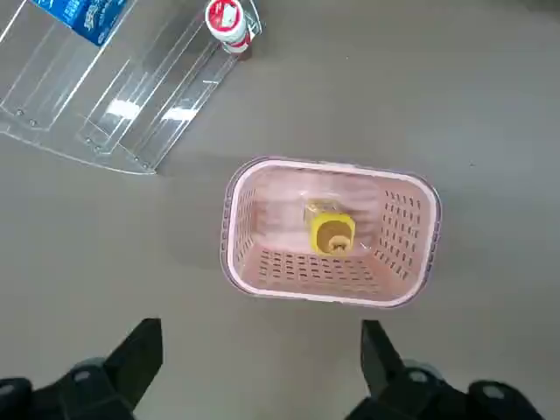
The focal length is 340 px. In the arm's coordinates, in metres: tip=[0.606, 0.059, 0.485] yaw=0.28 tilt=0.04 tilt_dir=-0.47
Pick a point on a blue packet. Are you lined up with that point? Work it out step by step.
Blue packet: at (92, 17)
Spot straight below the gripper: (272, 201)
Offset right in the picture ≈ -0.188 m
Offset up in the picture ≈ 0.229 m
Picture right, in the arm's axes = (cos(yaw), sin(yaw)) = (cos(0.28), sin(0.28)) = (0.961, 0.276)
Picture up, in the arm's axes = (-sin(yaw), cos(yaw)) = (-0.276, 0.961)
Move = offset right * picture right + offset up * picture up = -0.188 * (0.961, 0.276) + 0.229 * (-0.276, 0.961) = (-0.244, 0.168) m
New position = tip + move = (0.606, 0.059) + (-0.244, 0.168) = (0.362, 0.227) m
Distance to move = sqrt((-0.244)^2 + 0.168^2) = 0.296 m
Lined up (within 0.02 m)? 0.296 >= 0.02, so no
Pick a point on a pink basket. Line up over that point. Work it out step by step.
Pink basket: at (269, 260)
Spot straight below the gripper: (272, 201)
Offset right in the picture ≈ -0.007 m
Offset up in the picture ≈ -0.098 m
Picture right, in the arm's axes = (cos(yaw), sin(yaw)) = (cos(0.28), sin(0.28)) = (0.961, 0.276)
Picture up, in the arm's axes = (-sin(yaw), cos(yaw)) = (-0.276, 0.961)
Move = offset right * picture right + offset up * picture up = -0.007 * (0.961, 0.276) + (-0.098) * (-0.276, 0.961) = (0.020, -0.096) m
New position = tip + move = (0.606, 0.059) + (0.020, -0.096) = (0.626, -0.037) m
Distance to move = sqrt(0.020^2 + (-0.096)^2) = 0.098 m
Lined up before moving (within 0.02 m)? 0.098 >= 0.02, so no
